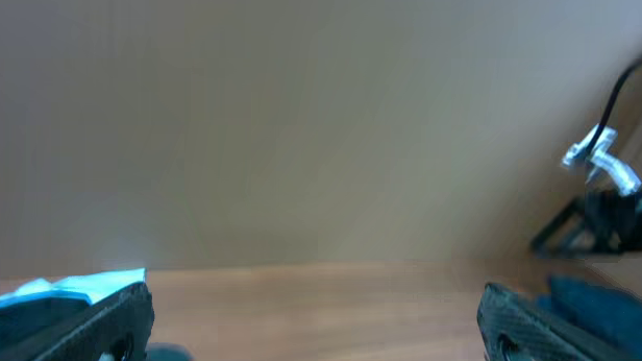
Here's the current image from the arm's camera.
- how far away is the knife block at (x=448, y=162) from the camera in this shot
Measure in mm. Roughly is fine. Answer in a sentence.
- The camera can't see the knife block from here.
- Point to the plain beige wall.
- (x=296, y=116)
